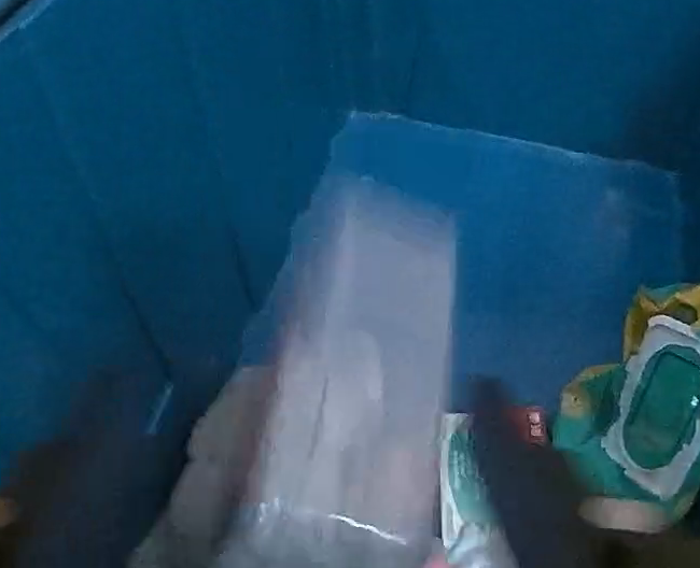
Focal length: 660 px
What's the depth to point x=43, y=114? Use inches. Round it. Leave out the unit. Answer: 9
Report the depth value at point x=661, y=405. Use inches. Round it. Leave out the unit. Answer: 13
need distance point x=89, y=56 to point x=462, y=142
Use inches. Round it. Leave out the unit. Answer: 15
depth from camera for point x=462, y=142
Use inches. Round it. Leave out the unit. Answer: 23
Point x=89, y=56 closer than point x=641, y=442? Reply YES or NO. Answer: YES.
